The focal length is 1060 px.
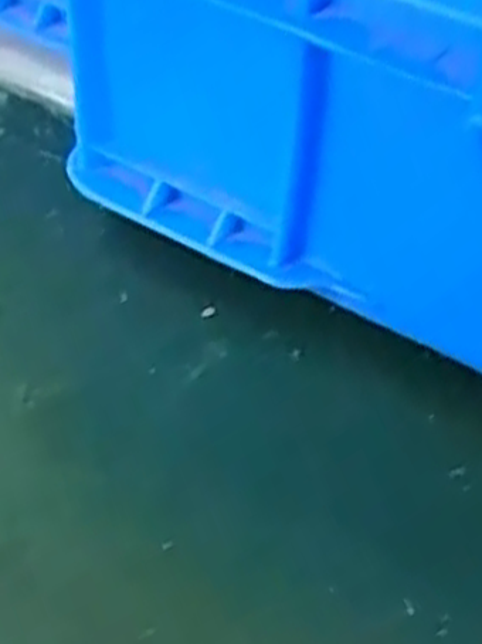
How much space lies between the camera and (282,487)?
32.7 centimetres

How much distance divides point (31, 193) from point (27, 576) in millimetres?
162

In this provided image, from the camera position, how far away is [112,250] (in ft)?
1.285

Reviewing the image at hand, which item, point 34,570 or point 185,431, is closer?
point 34,570

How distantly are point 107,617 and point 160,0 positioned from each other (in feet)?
0.584

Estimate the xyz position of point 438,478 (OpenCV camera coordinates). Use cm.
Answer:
(6.2, 4.9, 33.2)

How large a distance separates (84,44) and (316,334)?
0.124m

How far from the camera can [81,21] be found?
35.1 centimetres

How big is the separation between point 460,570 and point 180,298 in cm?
13.4

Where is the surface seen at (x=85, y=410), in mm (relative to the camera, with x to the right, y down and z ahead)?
(-51, 29, 344)

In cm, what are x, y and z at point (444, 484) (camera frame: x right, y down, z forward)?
(6.3, 5.1, 33.1)

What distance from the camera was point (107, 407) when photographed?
344mm

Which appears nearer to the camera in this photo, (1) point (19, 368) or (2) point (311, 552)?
(2) point (311, 552)

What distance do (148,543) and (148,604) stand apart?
0.020 metres

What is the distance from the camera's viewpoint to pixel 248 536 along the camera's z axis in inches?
12.43

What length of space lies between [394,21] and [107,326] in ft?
0.474

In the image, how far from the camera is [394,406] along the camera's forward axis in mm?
349

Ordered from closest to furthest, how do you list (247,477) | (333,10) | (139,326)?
1. (333,10)
2. (247,477)
3. (139,326)

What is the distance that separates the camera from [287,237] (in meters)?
0.348

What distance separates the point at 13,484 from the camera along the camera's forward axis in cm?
32.2

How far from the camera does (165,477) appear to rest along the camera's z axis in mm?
327

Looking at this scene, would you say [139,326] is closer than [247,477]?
No

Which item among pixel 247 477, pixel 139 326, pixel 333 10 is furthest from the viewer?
pixel 139 326
